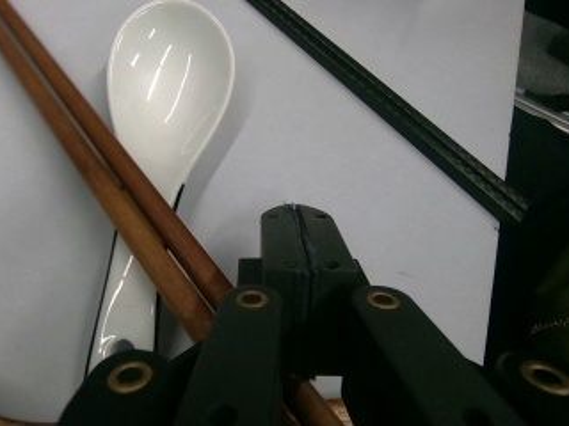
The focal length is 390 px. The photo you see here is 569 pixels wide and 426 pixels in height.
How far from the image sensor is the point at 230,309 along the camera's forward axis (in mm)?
67

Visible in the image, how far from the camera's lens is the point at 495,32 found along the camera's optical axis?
0.203 m

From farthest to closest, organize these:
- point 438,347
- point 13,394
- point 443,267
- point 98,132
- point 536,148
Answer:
1. point 536,148
2. point 443,267
3. point 98,132
4. point 13,394
5. point 438,347

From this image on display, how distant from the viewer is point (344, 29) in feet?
0.586

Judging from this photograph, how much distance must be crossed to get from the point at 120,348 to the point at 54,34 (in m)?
0.126

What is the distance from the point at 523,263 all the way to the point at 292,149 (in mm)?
173

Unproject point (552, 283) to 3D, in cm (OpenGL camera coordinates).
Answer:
(14.0, -3.7, -21.1)

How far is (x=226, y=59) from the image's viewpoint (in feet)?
0.433

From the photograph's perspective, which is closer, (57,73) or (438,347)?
(438,347)

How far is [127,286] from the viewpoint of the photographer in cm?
9.8

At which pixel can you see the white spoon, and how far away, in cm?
[166,98], 12.5 cm

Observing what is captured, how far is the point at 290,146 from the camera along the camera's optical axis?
0.474ft

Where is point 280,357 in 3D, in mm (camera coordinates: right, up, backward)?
(-1, -23, -60)

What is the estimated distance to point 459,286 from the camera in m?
0.136

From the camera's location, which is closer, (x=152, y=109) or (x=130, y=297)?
(x=130, y=297)

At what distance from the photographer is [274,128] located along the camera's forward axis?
146 millimetres

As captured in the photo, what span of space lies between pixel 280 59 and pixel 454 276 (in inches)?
4.27

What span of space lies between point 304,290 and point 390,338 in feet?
0.069
